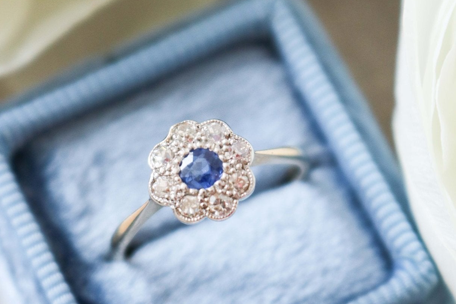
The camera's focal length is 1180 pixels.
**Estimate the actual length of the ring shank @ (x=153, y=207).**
approximately 2.0 centimeters

